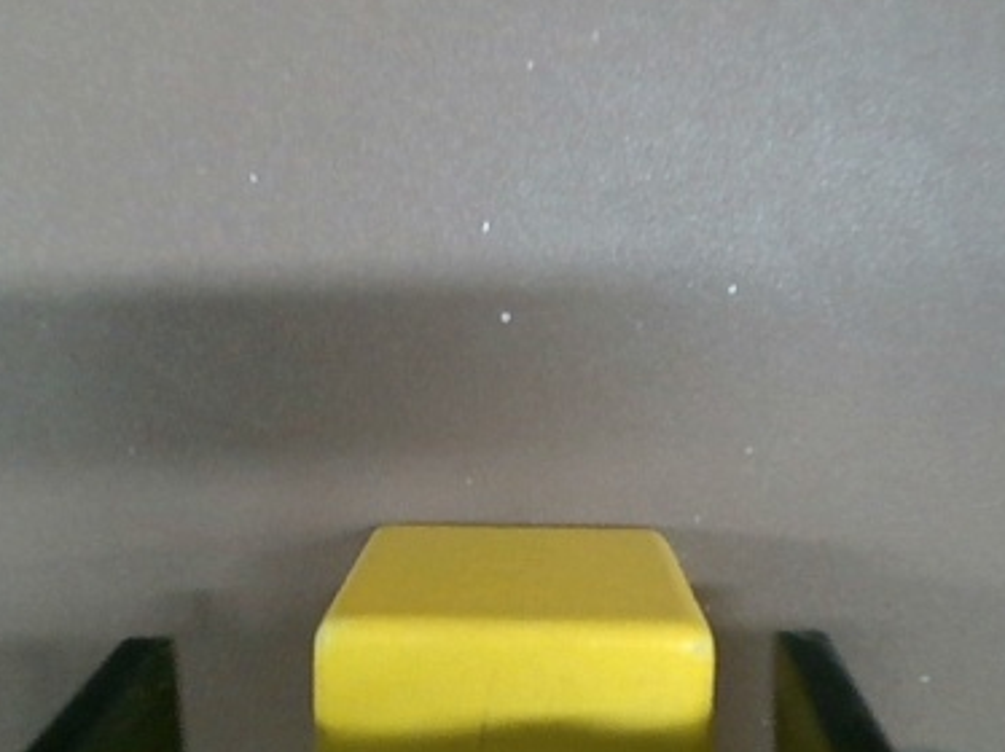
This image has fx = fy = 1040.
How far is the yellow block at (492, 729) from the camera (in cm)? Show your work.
Physical size ≈ 4.9 cm
Edge pixels: (318, 729), (708, 729)
Size in the image = 708 − 318 = 390 px
Depth = focal length × physical size / size in the image = 1040 × 4.9 / 390 = 13.1 cm
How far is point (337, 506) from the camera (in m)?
0.175
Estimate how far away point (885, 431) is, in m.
0.177
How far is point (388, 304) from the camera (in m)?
0.175
